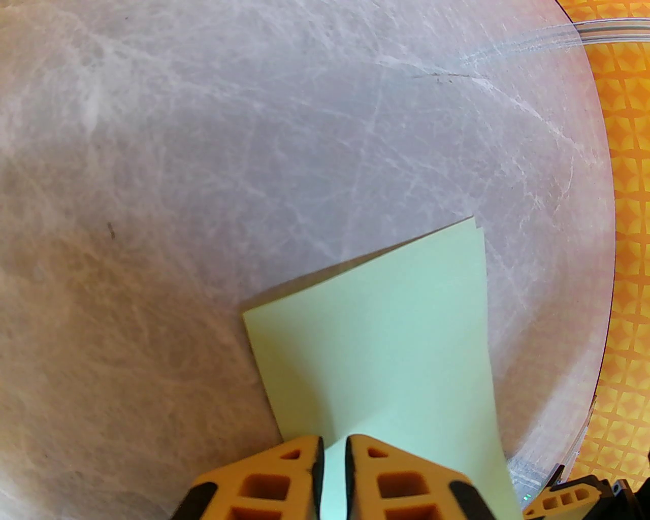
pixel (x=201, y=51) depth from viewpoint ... 6.1 cm
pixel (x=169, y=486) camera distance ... 6.8 cm
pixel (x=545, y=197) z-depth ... 16.6 cm
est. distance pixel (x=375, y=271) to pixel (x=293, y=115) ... 4.8 cm
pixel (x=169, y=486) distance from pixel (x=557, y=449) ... 46.6 cm
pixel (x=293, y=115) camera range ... 7.7 cm
